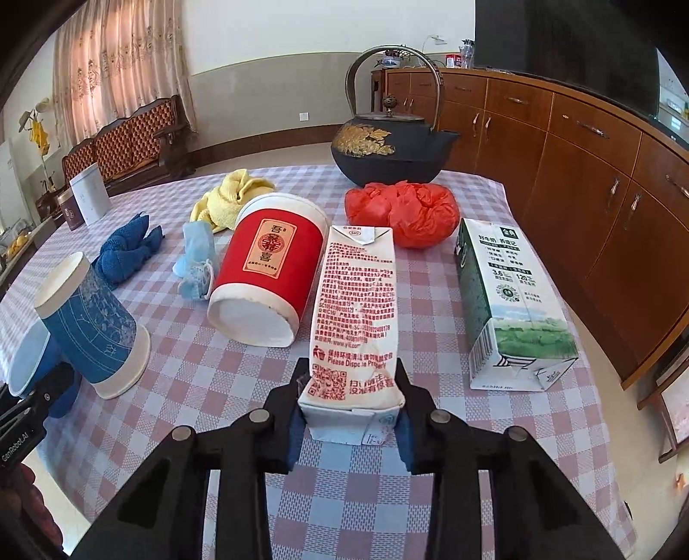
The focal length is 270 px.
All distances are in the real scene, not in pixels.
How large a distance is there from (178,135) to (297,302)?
2505mm

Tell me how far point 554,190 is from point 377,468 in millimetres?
1069

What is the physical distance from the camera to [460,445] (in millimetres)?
60

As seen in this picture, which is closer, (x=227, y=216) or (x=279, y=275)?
(x=279, y=275)

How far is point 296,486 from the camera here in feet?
0.319

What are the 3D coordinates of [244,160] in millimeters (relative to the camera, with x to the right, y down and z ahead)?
(-937, -1234, 2042)

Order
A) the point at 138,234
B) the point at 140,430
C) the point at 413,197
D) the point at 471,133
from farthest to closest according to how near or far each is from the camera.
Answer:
the point at 471,133
the point at 138,234
the point at 413,197
the point at 140,430

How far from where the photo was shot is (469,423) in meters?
0.115

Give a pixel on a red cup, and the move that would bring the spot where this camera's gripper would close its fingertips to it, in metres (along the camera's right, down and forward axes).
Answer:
[267, 276], offset (-0.041, -0.047, -0.004)

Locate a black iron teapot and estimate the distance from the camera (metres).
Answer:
(388,147), 0.244 metres

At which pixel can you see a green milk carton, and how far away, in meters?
[513,302], 0.121 meters

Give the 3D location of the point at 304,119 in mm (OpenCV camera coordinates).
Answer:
(-419, -1695, 2100)

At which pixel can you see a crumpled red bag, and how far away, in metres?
(405, 211), 0.189 metres

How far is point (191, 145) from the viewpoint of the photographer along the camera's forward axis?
1904 millimetres

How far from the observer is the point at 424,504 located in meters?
0.088

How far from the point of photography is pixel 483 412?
11.8 centimetres

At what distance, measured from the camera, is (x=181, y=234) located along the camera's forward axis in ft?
0.877

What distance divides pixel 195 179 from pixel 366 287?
489 millimetres

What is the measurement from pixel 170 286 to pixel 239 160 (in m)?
2.453

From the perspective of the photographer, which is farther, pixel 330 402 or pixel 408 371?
pixel 408 371

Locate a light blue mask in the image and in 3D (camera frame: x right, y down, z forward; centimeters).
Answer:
(196, 263), at (-11.3, -2.5, 17.3)

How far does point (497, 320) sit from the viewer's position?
0.114 m
